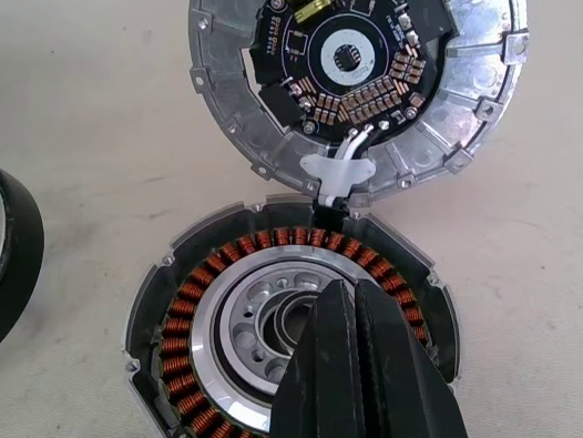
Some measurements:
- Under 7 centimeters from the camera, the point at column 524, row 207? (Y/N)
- N
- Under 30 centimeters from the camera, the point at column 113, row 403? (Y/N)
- Y
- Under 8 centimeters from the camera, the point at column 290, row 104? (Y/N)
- N
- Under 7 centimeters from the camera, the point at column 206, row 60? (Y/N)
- N
